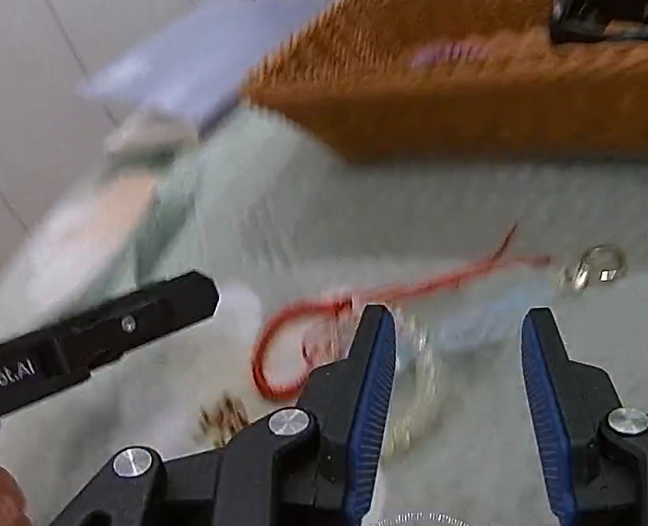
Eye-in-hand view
From where the picture was taken, the surface at (373, 131) is about 25cm away.
From where the picture was taken, the basket seen at (548, 97) is about 18cm away.
From where the picture was taken, the surface at (17, 275) is about 43cm away.
The distance from the camera to the black clip seen at (613, 12) comes out to 22cm.
The distance from the camera to the surface at (563, 241) is 19cm.
